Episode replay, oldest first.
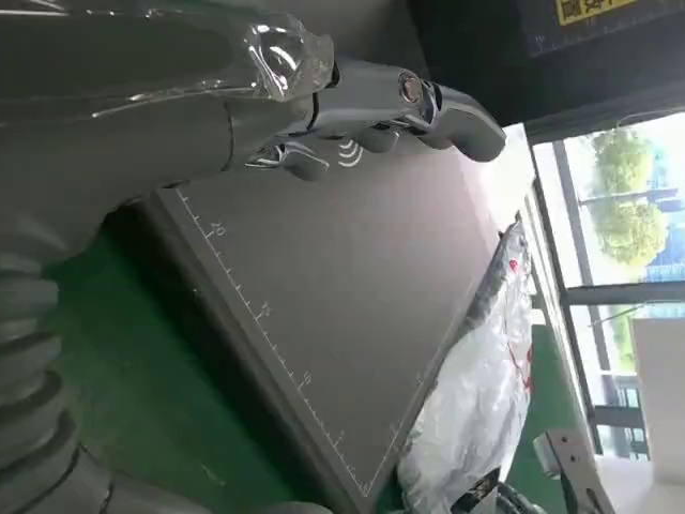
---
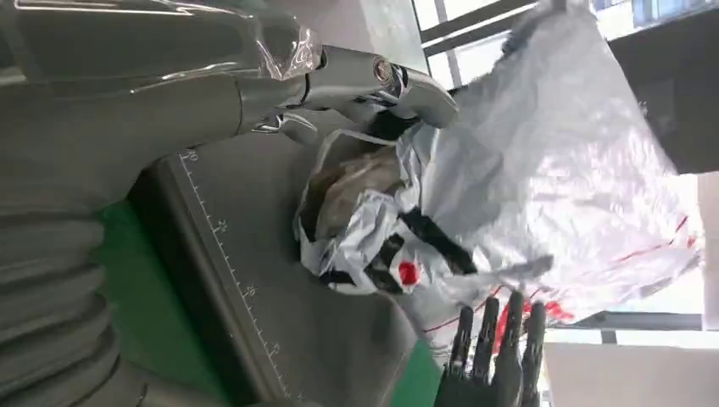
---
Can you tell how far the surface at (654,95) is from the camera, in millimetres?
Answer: Approximately 331 mm
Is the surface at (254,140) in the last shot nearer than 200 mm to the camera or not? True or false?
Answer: False
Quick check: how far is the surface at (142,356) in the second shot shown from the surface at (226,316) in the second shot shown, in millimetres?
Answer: Approximately 51 mm
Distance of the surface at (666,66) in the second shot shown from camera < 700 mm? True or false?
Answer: True
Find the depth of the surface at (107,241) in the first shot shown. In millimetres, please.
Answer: Approximately 218 mm
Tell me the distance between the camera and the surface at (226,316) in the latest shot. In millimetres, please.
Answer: Approximately 232 mm
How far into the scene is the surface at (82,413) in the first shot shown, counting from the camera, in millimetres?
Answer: Approximately 205 mm
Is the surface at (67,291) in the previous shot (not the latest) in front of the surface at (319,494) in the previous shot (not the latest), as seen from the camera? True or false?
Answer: True
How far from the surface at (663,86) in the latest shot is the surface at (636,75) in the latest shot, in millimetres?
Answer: Approximately 24 mm
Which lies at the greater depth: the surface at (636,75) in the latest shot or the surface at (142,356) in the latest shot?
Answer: The surface at (636,75) in the latest shot
